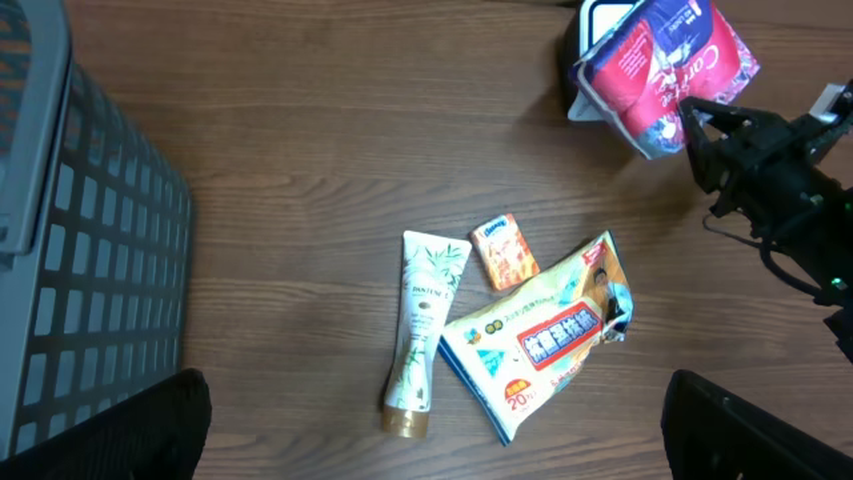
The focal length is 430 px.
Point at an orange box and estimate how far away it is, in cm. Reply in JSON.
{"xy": [499, 240], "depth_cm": 48.3}
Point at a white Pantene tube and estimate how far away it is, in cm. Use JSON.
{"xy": [433, 254], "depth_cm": 48.1}
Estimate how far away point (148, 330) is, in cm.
35.6
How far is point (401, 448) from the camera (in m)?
0.463
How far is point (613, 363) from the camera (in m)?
0.498
